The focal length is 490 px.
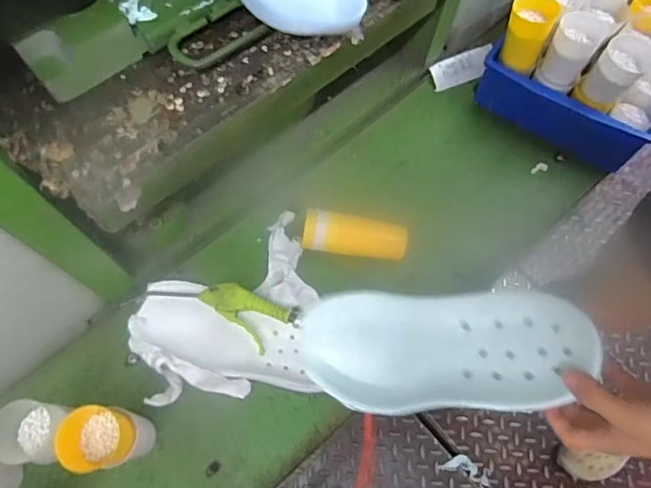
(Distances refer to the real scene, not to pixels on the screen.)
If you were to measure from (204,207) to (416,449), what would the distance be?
69.1 cm

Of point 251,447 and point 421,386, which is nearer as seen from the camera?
point 421,386

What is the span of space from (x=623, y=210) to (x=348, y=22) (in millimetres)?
1086

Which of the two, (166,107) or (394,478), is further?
(394,478)

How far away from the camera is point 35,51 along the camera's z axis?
0.436m

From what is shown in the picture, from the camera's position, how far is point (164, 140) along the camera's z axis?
17.93 inches

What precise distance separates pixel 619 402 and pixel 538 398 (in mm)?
64

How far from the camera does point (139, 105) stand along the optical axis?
461 mm

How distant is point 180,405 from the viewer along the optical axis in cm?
65.9

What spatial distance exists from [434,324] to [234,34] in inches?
14.34

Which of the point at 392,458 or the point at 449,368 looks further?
the point at 392,458

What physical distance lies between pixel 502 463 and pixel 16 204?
102.3cm

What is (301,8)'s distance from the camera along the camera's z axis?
45.8 centimetres

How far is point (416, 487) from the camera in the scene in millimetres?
1003

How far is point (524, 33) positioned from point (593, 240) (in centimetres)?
71.1

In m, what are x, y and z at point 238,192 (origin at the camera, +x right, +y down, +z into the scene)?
(-0.133, -0.079, 0.750)

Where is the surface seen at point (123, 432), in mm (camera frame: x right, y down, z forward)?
(-229, 214, 546)

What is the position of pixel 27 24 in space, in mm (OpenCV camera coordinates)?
(-301, -221, 493)

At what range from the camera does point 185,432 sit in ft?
2.140

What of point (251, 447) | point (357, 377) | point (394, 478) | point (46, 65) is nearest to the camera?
point (46, 65)

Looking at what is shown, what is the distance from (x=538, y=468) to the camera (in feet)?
3.412

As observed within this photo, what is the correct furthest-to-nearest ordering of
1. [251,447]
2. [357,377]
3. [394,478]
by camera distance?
[394,478] → [251,447] → [357,377]

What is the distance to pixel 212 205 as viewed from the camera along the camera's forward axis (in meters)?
0.736
